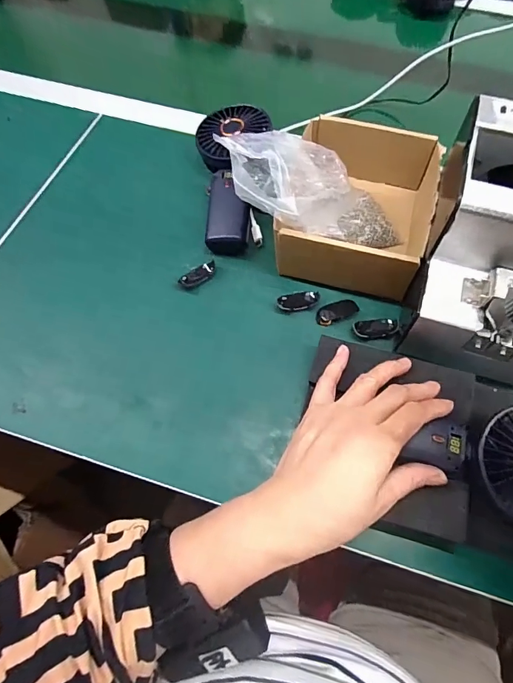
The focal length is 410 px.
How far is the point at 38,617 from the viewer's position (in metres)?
0.259

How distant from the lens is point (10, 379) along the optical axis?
1.312 ft

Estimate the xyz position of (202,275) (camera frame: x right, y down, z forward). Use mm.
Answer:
(-54, -69, 431)

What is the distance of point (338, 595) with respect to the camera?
522 mm

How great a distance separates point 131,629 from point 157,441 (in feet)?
0.465

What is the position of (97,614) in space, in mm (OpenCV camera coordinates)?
(-91, 158, 251)

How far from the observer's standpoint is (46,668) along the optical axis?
0.245 meters

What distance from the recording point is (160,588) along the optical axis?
0.261 m

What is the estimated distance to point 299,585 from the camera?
0.521 m

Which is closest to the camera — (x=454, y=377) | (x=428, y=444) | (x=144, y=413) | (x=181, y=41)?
(x=428, y=444)

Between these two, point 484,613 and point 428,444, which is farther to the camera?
point 484,613

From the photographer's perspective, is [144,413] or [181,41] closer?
[144,413]

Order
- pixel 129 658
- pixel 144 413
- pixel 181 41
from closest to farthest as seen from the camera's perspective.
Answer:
pixel 129 658
pixel 144 413
pixel 181 41

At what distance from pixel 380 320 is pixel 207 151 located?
10.71 inches

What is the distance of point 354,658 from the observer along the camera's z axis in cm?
38.3

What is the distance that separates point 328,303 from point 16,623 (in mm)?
328

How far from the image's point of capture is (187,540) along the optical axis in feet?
0.912

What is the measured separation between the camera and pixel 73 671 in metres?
0.247

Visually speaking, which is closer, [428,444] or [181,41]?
[428,444]

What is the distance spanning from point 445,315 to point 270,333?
16.2 centimetres

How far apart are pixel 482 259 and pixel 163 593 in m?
0.331

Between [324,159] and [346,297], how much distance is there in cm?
13.3

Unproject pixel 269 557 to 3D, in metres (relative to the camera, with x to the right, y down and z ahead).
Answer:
(0.009, 0.134, 0.261)
